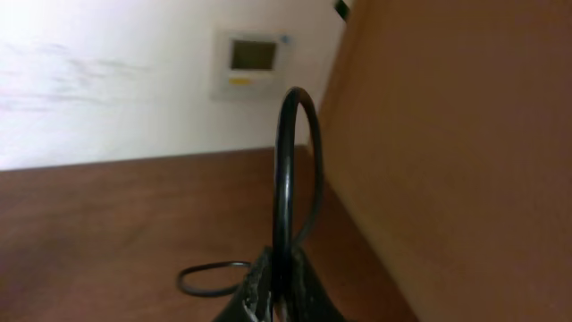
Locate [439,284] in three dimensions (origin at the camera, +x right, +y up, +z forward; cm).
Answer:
(22.7, -18.2, 41.9)

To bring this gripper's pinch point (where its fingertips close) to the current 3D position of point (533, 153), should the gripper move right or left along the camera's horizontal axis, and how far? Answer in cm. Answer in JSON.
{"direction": "right", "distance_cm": 26.6}

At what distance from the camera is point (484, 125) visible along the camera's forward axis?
345 millimetres

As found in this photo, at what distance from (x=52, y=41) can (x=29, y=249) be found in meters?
0.278

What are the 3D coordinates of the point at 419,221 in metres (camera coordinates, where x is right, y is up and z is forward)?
(0.208, -0.094, 0.442)

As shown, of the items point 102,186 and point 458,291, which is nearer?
point 458,291

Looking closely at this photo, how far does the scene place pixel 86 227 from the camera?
42.8 centimetres

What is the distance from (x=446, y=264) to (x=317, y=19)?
17.22 inches

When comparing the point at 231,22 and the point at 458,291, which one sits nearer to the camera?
the point at 458,291

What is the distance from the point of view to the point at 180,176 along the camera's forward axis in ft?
1.786

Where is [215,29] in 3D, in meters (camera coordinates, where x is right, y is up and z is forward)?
(-0.105, 0.200, 0.446)

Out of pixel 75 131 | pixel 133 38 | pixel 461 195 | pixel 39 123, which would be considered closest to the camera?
pixel 461 195

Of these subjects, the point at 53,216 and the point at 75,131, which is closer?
the point at 53,216

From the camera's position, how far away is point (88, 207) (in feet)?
1.485

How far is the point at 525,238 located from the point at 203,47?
19.48 inches

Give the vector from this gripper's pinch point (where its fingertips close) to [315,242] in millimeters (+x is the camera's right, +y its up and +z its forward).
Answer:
(57, -111, 416)

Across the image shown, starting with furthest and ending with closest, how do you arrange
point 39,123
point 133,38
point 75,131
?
1. point 75,131
2. point 39,123
3. point 133,38

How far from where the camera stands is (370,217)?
53.8 cm

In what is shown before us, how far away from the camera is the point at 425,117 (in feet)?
1.364

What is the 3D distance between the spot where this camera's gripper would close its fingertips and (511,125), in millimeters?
348

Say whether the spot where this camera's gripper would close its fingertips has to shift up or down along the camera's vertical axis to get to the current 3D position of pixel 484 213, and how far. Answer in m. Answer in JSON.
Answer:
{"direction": "down", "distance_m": 0.031}

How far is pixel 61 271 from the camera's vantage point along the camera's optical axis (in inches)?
14.82

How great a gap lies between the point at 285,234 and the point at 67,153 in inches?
21.38

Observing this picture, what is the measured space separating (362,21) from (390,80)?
12.5 cm

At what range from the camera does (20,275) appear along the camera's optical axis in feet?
1.187

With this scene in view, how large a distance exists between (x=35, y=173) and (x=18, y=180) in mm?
22

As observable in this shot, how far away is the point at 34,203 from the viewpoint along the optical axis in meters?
0.435
